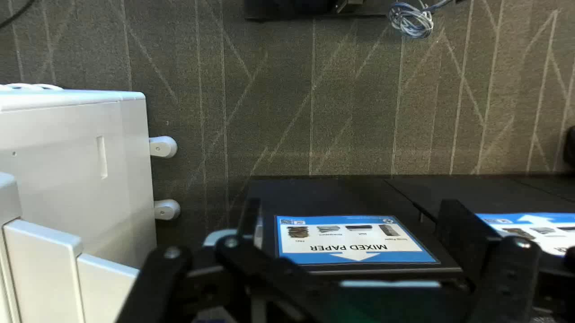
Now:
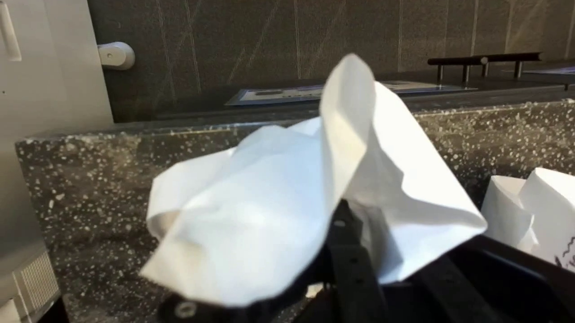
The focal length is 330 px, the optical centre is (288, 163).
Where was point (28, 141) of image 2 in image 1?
out of view
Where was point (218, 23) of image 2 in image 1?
[248, 126]
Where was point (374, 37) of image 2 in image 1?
[373, 144]
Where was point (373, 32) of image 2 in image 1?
[373, 141]
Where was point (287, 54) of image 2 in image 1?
[302, 153]
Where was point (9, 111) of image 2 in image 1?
[96, 218]
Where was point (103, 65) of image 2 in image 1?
[152, 156]
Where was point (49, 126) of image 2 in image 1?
[116, 220]
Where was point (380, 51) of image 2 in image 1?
[377, 156]
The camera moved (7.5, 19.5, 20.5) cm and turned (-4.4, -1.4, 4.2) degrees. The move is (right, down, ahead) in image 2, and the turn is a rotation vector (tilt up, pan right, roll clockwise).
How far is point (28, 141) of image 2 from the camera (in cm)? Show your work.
Same point in image 1: out of view, so can't triangulate
Estimated depth ≈ 17.5 cm
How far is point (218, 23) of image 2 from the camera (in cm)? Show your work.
Same point in image 1: (248, 126)
Lens distortion: small
Corrected for the turn = (248, 126) rotated by (4.4, 1.4, -4.2) degrees = (252, 103)
Parallax in y = 103 − 23 = 80 px
Pixels from centre = 103 − 163 = -60 px
Depth = (focal length × move down − pixels from centre × move ahead) ÷ parallax = (330 × 19.5 − (-60) × 20.5) ÷ 80 = (6435 − (-1230)) ÷ 80 = 7665 ÷ 80 = 95.8 cm
